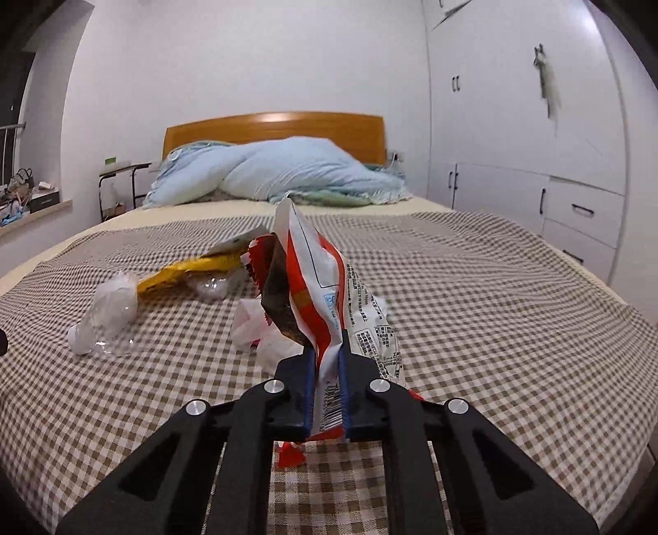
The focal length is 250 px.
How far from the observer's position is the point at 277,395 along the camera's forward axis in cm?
7.5

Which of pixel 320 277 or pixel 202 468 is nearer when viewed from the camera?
pixel 202 468

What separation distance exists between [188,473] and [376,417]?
5.8cm

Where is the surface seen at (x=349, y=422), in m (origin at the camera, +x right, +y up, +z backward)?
(0.007, -0.044, -0.067)

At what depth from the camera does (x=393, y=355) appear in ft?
0.419

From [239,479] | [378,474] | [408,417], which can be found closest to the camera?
[239,479]

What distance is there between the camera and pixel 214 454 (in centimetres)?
6.0

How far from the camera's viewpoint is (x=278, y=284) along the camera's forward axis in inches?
4.63

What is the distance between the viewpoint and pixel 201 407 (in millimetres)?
66

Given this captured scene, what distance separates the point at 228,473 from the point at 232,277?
24.5 cm

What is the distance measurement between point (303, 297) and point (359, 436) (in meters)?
0.062

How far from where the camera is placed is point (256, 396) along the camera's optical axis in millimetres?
74

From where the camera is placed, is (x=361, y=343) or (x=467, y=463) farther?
(x=361, y=343)

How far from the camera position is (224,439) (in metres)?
0.065

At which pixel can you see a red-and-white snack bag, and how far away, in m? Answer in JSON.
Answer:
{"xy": [317, 284], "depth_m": 0.111}

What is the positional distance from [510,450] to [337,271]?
0.104 m

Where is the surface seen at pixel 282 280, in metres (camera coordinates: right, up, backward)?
(-0.021, -0.002, -0.116)

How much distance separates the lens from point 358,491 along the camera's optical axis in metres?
0.092
